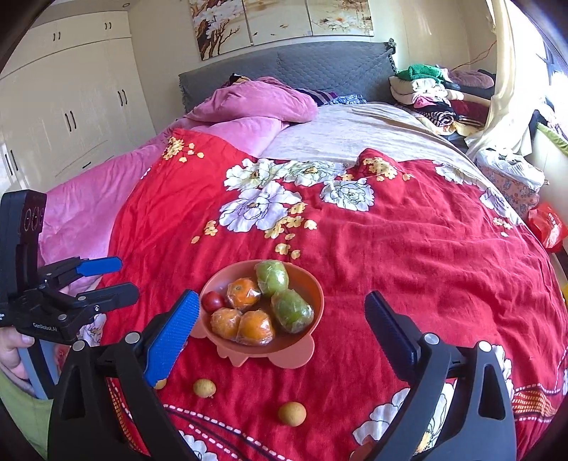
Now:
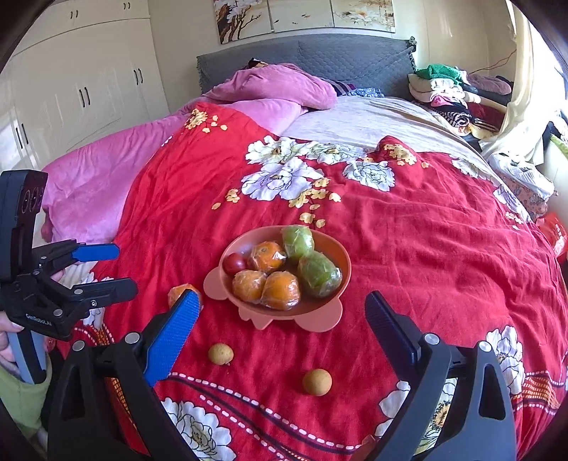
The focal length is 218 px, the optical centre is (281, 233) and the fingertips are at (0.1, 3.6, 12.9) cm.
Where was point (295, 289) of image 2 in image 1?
[267, 328]
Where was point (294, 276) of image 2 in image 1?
[267, 314]
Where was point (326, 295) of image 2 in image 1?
[299, 331]
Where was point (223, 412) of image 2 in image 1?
[210, 439]
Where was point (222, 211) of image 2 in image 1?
[201, 246]
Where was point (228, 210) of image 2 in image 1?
[206, 244]
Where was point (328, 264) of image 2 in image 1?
[299, 302]
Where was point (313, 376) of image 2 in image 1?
[287, 409]
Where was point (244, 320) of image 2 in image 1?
[222, 358]
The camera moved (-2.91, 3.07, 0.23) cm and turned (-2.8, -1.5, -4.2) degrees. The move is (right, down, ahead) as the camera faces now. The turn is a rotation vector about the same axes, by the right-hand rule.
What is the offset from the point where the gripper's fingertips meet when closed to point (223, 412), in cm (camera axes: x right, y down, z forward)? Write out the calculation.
Match in image 1: (210, 439)
Lens distortion: too large to triangulate
Depth by eye ~ 14.4 cm
Right of the camera ~ -5.3 cm
Down from the camera ~ 16.4 cm
From the fingertips = (right, down, depth) - fingertips = (-5.3, 16.4, 14.4) - (0.1, 3.6, 12.9) = (-5.4, 12.8, 1.5) cm
Is that point where the fingertips would close? no
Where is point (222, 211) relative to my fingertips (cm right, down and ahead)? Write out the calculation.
Match in image 1: (201, 246)
Lens distortion: small
With the camera's turn undone = (201, 246) rotated by (2.8, 1.5, 4.2) degrees = (207, 230)
Disparity in y = 230 - 211 = 19 px
Pixels from centre = 230 - 233 = -3 px
Depth = (focal length * move down - pixels from centre * move ahead) / disparity = (218 * 3.07 - (-3) * 0.23) / 19 = (669.26 - (-0.69)) / 19 = 669.95 / 19 = 35.3 cm
Right of the camera ~ -9.8 cm
Down from the camera ~ -3.7 cm
From the fingertips = (right, down, depth) - fingertips = (-9.8, -3.7, 35.3) - (0.1, 3.6, 12.9) = (-9.9, -7.3, 22.4) cm
Is that point where the fingertips would close? no
